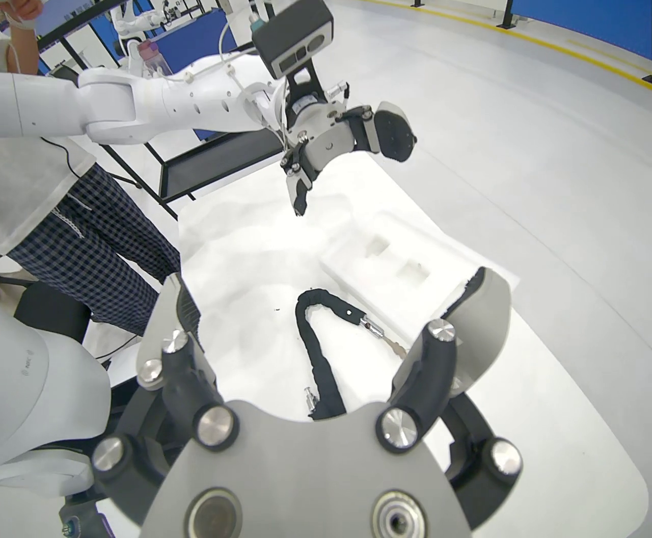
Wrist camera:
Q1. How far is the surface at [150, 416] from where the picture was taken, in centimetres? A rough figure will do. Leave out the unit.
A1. 7

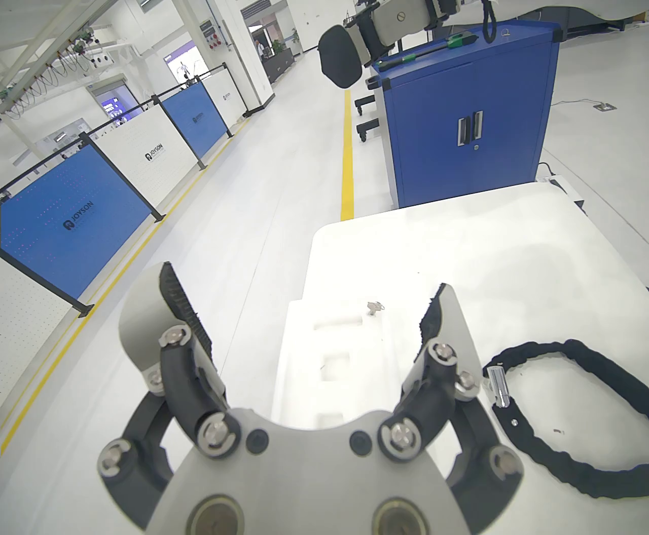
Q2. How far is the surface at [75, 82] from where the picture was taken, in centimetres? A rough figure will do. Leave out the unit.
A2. 432

